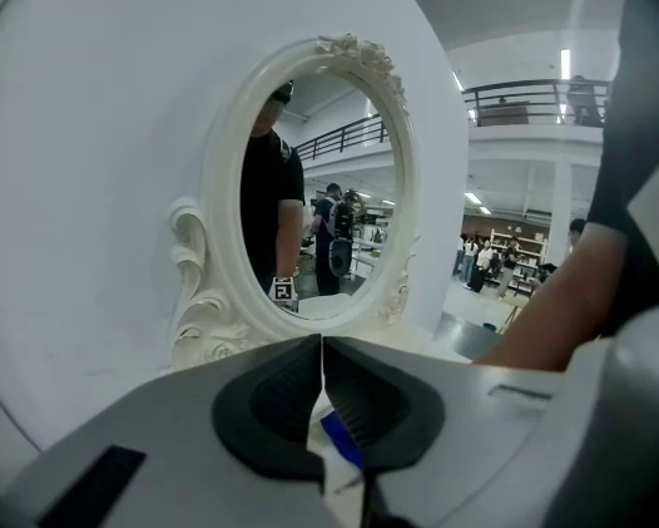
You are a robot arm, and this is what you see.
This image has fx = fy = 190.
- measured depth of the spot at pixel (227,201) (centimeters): 22.3
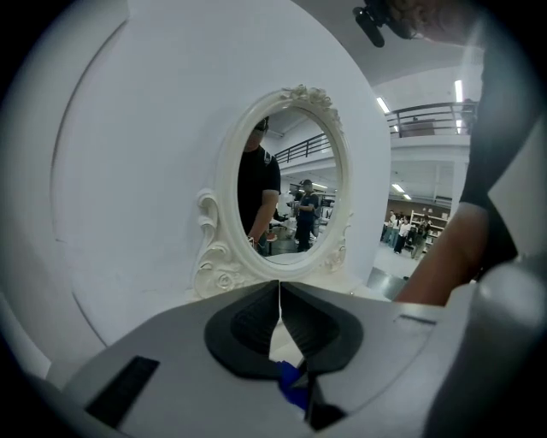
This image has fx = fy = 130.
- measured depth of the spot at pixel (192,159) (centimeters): 27.5
